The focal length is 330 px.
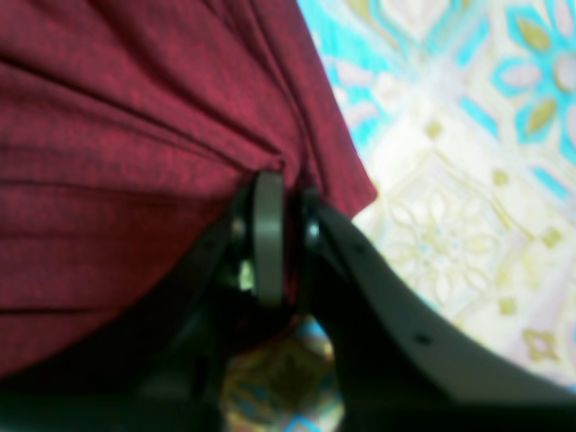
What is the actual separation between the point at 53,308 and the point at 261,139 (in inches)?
3.50

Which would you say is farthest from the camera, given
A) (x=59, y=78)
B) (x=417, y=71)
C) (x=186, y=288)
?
(x=417, y=71)

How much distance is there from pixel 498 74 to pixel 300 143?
0.086 m

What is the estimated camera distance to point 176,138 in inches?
4.28

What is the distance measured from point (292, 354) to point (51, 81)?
0.414 feet

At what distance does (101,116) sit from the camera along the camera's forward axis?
0.347 feet

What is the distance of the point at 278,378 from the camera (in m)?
0.126

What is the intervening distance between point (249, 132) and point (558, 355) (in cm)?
15.3

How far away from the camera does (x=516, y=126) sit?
0.432 feet

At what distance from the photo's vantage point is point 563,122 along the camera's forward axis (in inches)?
5.24

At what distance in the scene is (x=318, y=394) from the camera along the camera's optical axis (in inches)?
5.04

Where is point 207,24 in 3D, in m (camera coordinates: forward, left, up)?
(0.107, 0.027, 0.063)

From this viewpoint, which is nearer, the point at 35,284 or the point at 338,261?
the point at 338,261

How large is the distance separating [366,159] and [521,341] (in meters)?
0.097

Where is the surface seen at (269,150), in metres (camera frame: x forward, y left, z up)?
(0.111, 0.007, 0.022)

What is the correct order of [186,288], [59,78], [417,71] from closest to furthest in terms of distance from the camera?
1. [186,288]
2. [59,78]
3. [417,71]

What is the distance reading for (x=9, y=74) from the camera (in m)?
0.102

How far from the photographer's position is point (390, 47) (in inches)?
4.99

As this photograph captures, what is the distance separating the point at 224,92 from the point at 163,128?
2.4 centimetres

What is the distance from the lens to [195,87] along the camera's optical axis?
0.348 ft

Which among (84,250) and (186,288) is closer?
(186,288)

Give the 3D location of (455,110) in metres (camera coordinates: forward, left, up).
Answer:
(0.130, -0.065, 0.041)
